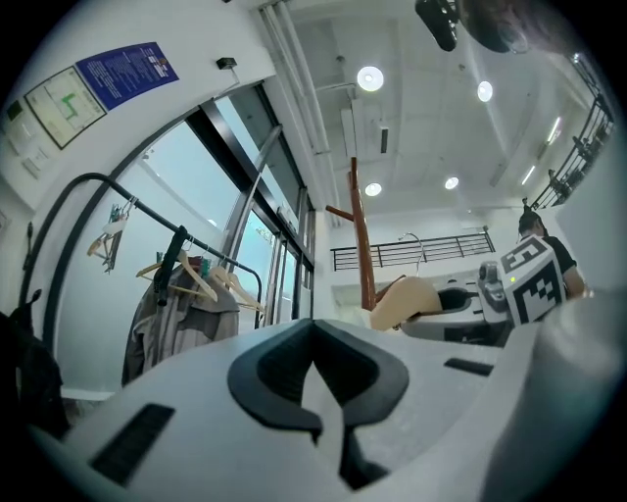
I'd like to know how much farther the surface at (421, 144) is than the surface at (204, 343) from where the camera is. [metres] 2.89
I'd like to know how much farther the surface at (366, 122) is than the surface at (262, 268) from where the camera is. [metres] 1.19
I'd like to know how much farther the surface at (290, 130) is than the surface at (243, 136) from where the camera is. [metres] 1.08
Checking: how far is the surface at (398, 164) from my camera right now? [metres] 4.07
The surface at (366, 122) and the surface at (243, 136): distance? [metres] 3.11
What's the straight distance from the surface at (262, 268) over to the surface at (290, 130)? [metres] 2.84
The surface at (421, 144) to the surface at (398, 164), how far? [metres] 0.97
